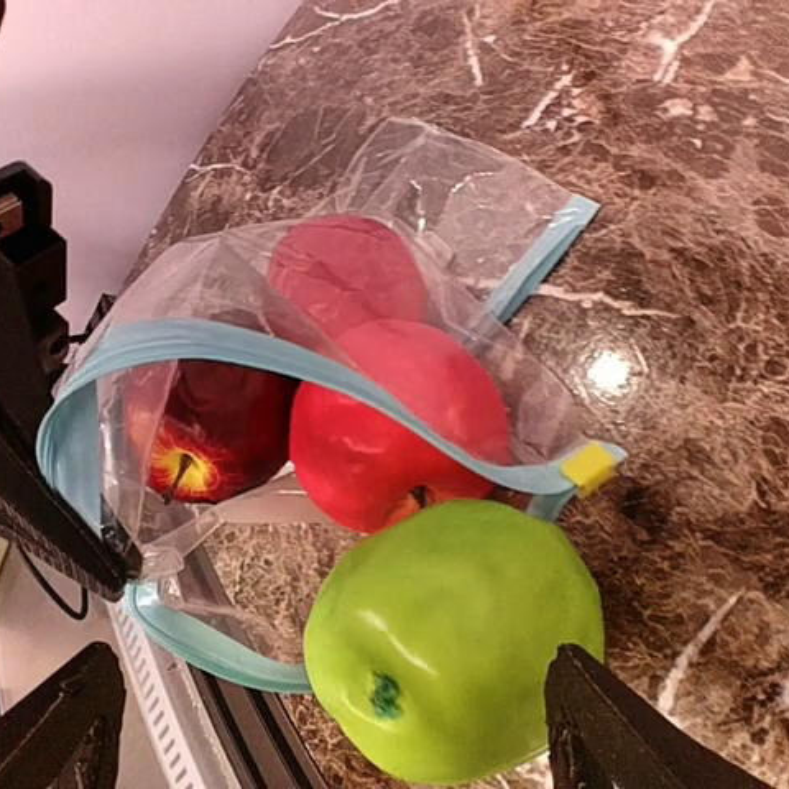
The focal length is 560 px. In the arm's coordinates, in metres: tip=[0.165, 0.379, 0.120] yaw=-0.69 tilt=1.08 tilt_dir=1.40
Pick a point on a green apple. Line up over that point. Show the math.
Green apple: pixel (438, 625)
Where the gripper would land: (414, 672)
Error right in the image ≈ 0.005 m
Error up in the image ≈ 0.010 m
Image right, in the arm's axes = (cos(yaw), sin(yaw)) = (cos(-0.69), sin(-0.69)) = (0.771, -0.637)
Image up, in the arm's axes = (-sin(yaw), cos(yaw)) = (0.637, 0.771)
Move = error right · image right + error up · image up = 0.005 · (0.771, -0.637) + 0.010 · (0.637, 0.771) = (0.010, 0.005) m
Target = tip + move = (0.165, 0.379) + (0.010, 0.005) = (0.175, 0.384) m
Distance to move = √(0.010² + 0.005²) = 0.011 m
Lined up already (within 0.02 m)? 0.011 < 0.02, so yes
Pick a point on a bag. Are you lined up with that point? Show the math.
Bag: pixel (204, 459)
Where the gripper would land: (414, 672)
Error right in the image ≈ -0.093 m
Error up in the image ≈ 0.071 m
Image right, in the arm's axes = (cos(yaw), sin(yaw)) = (cos(-0.69), sin(-0.69)) = (0.771, -0.637)
Image up, in the arm's axes = (-sin(yaw), cos(yaw)) = (0.637, 0.771)
Move = error right · image right + error up · image up = -0.093 · (0.771, -0.637) + 0.071 · (0.637, 0.771) = (-0.026, 0.114) m
Target = tip + move = (0.165, 0.379) + (-0.026, 0.114) = (0.139, 0.493) m
Distance to move = √((-0.026)² + 0.114²) = 0.117 m
Lined up (within 0.02 m)? 0.117 ≥ 0.02, so no
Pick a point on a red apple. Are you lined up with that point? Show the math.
Red apple: pixel (369, 472)
Where the gripper would land: (414, 672)
Error right in the image ≈ -0.031 m
Error up in the image ≈ 0.057 m
Image right, in the arm's axes = (cos(yaw), sin(yaw)) = (cos(-0.69), sin(-0.69)) = (0.771, -0.637)
Image up, in the arm's axes = (-sin(yaw), cos(yaw)) = (0.637, 0.771)
Move = error right · image right + error up · image up = -0.031 · (0.771, -0.637) + 0.057 · (0.637, 0.771) = (0.012, 0.064) m
Target = tip + move = (0.165, 0.379) + (0.012, 0.064) = (0.177, 0.443) m
Distance to move = √(0.012² + 0.064²) = 0.065 m
Lined up (within 0.02 m)? 0.065 ≥ 0.02, so no
